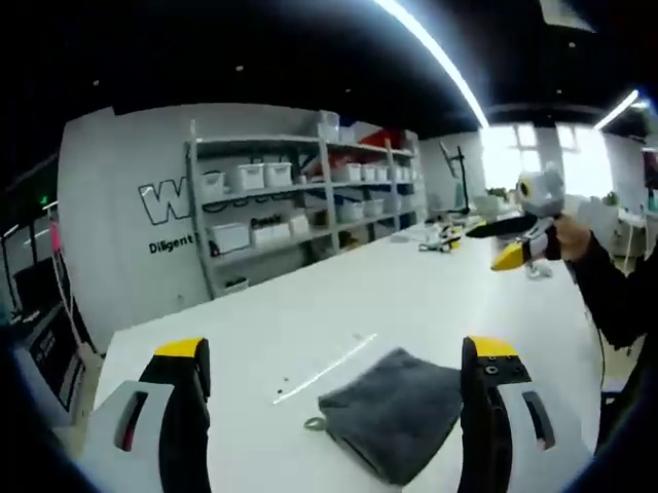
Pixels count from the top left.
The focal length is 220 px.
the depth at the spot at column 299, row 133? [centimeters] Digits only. 296.5
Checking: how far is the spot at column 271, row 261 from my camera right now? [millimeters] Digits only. 2780
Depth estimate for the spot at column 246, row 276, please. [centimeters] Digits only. 253.0
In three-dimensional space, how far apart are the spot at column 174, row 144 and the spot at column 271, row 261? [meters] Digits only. 1.955
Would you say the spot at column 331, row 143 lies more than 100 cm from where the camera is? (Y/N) Y.
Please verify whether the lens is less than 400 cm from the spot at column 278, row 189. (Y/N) Y.
